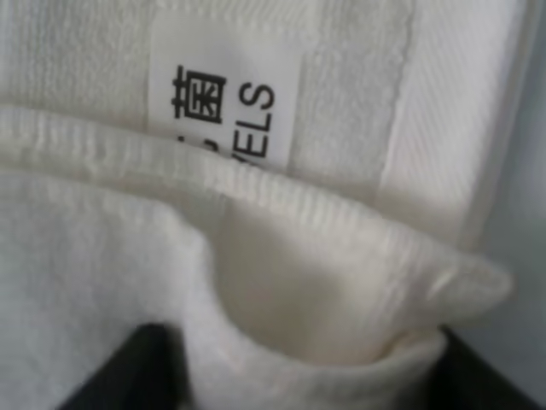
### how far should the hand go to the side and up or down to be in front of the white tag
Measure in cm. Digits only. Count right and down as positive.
-1.2, -5.4

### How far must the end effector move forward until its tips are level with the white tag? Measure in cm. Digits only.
0.7

